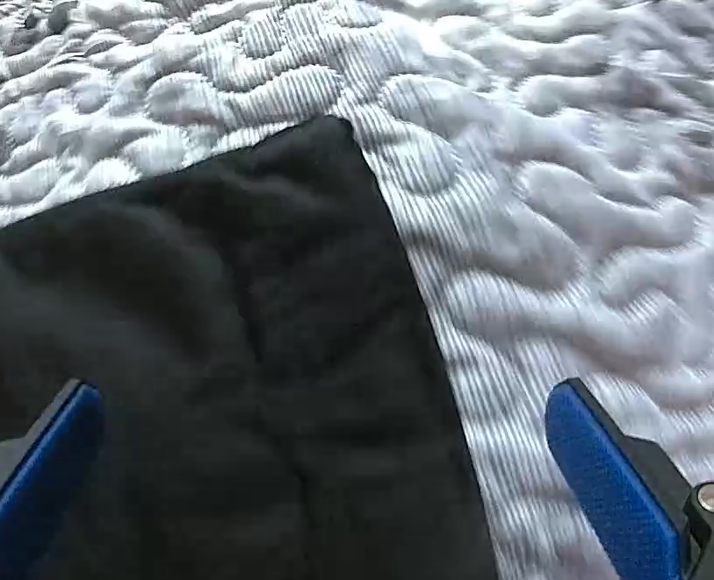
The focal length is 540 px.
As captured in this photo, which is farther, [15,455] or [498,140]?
[498,140]

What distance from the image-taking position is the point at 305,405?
0.455ft

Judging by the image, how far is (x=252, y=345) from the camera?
0.469 feet

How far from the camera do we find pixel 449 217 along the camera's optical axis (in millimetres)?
150

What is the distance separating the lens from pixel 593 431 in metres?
0.10

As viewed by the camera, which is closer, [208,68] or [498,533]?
[498,533]

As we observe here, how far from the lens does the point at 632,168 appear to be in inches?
5.90

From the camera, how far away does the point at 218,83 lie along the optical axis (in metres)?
0.17

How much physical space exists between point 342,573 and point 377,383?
51mm

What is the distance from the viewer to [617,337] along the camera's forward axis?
14.0cm

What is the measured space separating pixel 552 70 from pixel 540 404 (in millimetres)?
105

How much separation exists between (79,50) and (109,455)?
149 millimetres

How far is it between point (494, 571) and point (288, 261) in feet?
0.33

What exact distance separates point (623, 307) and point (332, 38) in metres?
0.13

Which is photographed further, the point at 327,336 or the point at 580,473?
the point at 327,336

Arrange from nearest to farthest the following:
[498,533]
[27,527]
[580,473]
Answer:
[27,527]
[580,473]
[498,533]

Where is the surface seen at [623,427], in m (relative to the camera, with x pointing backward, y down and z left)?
(-0.134, 0.039, -0.074)

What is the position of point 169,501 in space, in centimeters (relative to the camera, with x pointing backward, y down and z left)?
(-13.2, 5.8, 4.9)

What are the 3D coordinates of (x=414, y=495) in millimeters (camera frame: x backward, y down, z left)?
(-132, 53, -15)

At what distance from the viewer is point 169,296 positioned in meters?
0.15

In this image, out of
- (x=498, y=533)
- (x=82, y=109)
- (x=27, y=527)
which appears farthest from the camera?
(x=82, y=109)

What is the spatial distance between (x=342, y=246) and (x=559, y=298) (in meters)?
0.06

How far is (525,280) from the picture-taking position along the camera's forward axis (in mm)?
145
